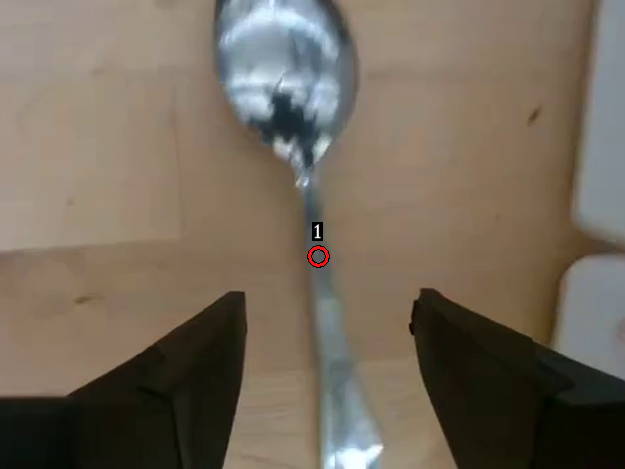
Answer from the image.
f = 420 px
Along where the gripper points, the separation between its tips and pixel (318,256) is 3.2 cm.
